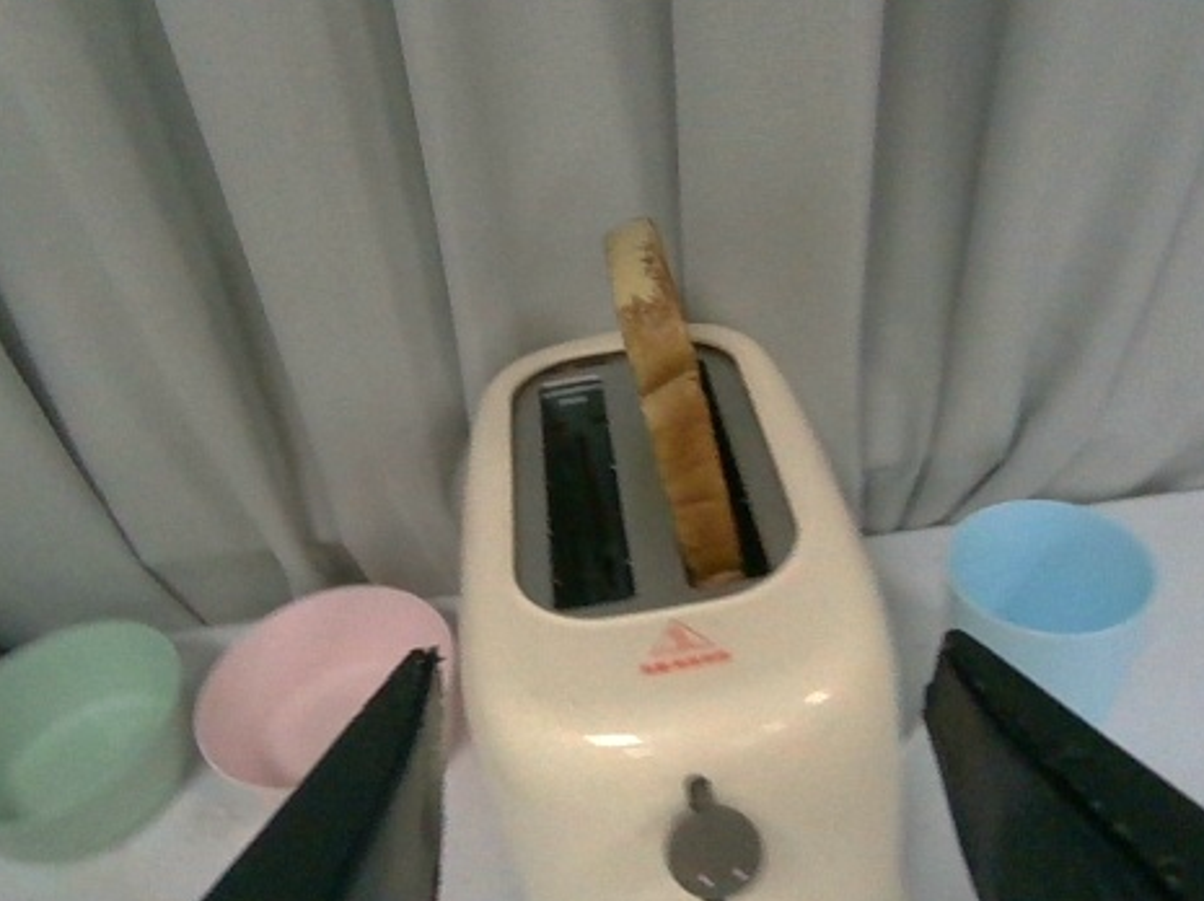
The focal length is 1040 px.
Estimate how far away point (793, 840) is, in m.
0.27
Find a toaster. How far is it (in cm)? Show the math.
Pixel: (607, 829)
Endpoints: (464, 702), (895, 664)
Size in pixels = √((895 - 464)² + (702 - 664)²) = 433 px
Physical size ≈ 12.1 cm
Depth = focal length · physical size / size in pixels = 1040 · 12.1 / 433 = 29.1 cm
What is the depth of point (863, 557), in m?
0.30
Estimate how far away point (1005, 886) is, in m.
0.09
